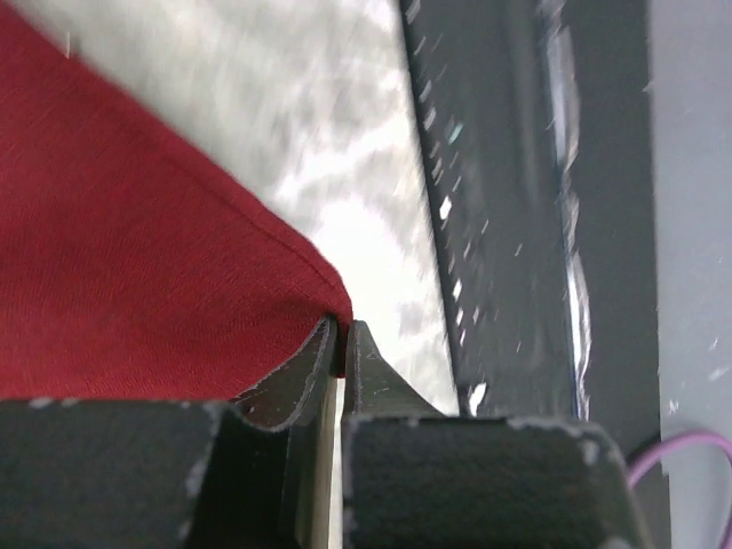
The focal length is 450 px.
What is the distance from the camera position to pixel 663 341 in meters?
0.25

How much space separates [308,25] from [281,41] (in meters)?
0.01

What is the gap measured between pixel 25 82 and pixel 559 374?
0.843ft

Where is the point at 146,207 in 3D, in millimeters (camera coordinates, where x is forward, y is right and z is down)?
(158, -77, -25)

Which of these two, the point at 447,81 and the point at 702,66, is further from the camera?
the point at 702,66

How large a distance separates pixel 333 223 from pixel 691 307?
0.21 m

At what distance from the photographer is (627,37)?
0.658 ft

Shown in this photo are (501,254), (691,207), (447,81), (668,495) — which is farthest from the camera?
(668,495)

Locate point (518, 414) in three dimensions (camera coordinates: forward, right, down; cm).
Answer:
(23.4, 8.1, 7.2)

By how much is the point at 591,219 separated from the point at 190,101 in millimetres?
185

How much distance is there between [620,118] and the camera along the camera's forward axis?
20.9 cm

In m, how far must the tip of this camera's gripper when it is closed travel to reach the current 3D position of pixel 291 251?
0.04

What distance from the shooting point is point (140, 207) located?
158 mm

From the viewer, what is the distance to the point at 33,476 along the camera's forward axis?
1.21 inches

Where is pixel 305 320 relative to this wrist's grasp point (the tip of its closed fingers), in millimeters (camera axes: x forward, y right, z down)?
(24, -17, -1)

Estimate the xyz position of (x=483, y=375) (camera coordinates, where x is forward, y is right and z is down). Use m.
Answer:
(0.223, 0.059, 0.049)

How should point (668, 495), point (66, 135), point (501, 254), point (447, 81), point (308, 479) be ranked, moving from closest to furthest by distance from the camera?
point (308, 479)
point (66, 135)
point (447, 81)
point (501, 254)
point (668, 495)

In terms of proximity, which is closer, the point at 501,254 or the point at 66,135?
the point at 66,135

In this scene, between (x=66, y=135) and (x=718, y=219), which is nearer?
(x=66, y=135)

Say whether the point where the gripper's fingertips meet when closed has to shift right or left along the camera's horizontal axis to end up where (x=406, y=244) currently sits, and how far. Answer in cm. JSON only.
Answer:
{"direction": "right", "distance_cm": 2.4}

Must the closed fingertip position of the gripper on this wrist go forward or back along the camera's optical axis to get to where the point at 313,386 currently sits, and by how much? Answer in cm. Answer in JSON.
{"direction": "back", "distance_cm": 6.0}

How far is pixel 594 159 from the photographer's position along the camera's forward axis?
20.9 centimetres

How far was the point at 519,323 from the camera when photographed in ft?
0.73

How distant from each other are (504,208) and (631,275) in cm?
8.5

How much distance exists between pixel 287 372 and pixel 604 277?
7.50 inches

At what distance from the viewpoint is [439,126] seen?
0.616ft

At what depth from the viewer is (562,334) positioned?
0.750ft
